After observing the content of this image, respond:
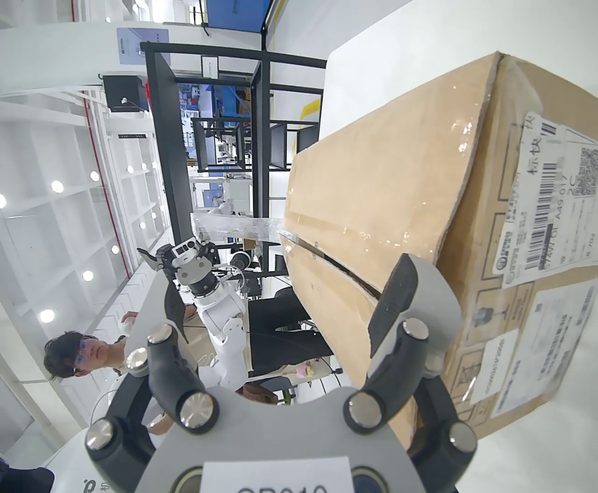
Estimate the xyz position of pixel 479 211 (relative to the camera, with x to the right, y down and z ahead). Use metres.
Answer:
(0.086, -0.015, 0.098)

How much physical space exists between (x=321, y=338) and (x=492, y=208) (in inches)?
41.69

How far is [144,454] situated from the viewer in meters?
0.059

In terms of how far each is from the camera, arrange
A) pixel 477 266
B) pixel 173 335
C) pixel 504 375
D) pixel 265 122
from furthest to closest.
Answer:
pixel 265 122, pixel 504 375, pixel 477 266, pixel 173 335

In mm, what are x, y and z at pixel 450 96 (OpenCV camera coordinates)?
(77, -70, 100)

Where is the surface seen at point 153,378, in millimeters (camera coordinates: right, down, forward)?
(-41, 40, 67)

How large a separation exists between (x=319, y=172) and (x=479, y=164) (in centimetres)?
17.4

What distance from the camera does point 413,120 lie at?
0.117 metres

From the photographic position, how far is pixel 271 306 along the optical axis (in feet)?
3.486

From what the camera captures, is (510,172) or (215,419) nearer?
(215,419)

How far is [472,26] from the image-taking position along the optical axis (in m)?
0.215

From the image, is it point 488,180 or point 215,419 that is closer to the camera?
point 215,419

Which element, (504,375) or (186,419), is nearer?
(186,419)

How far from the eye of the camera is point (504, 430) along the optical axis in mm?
219

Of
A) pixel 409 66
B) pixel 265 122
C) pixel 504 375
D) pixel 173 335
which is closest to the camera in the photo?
pixel 173 335

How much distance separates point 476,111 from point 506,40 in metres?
0.222

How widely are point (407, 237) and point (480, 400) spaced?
4.90 inches

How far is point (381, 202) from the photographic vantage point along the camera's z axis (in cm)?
13.9

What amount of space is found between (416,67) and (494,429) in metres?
0.415

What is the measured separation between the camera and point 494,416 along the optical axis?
0.148m

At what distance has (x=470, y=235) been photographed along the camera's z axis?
0.102 metres

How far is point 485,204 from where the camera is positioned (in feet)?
0.313

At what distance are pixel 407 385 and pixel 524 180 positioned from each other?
4.32 inches
